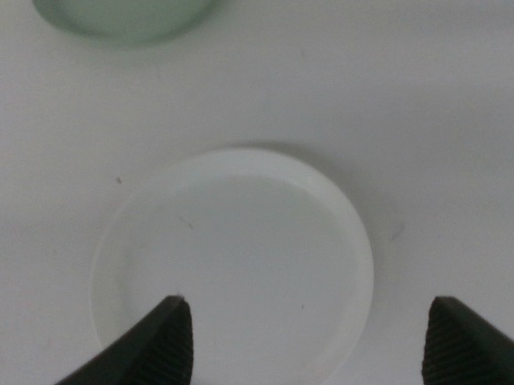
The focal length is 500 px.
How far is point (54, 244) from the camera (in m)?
0.362
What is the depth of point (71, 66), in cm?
43.9
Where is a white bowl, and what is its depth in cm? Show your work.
Position in the image: (233, 269)
Endpoints: (91, 271), (372, 271)
Apparent size = 372 - 91 = 281 px
True size ≈ 18.7 cm
Distance from the camera = focal length · true size / apparent size = 500 · 18.7 / 281 = 33.3 cm
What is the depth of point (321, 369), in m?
0.298
